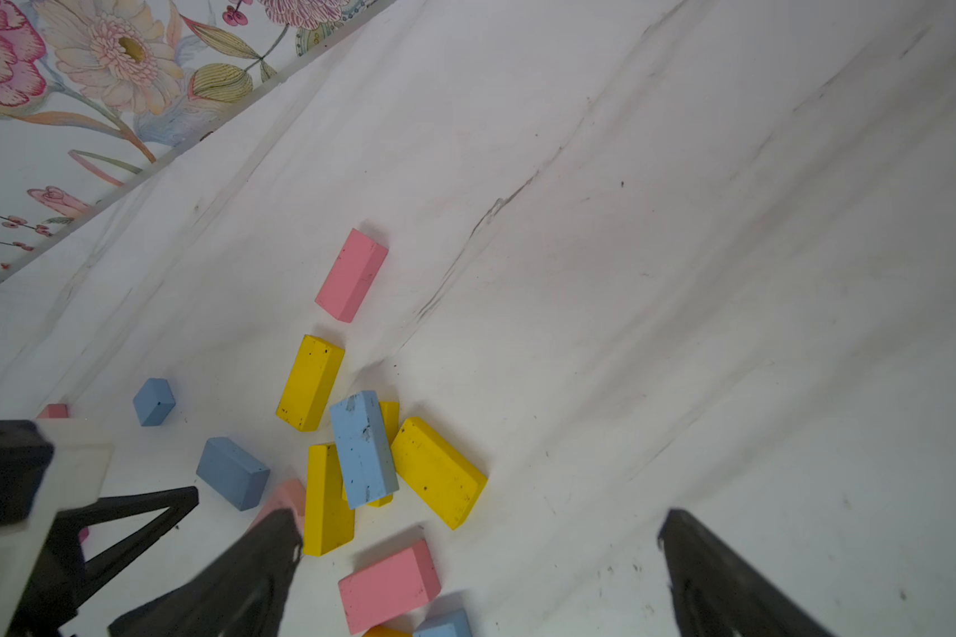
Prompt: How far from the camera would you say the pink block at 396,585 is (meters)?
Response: 0.22 meters

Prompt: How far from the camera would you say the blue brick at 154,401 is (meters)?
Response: 0.34 meters

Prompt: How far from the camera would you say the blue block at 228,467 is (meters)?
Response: 0.29 meters

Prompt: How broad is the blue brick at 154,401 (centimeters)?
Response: 4 centimeters

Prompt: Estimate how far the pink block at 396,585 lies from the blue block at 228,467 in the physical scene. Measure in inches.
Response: 6 inches

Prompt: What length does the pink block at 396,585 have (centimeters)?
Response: 6 centimeters

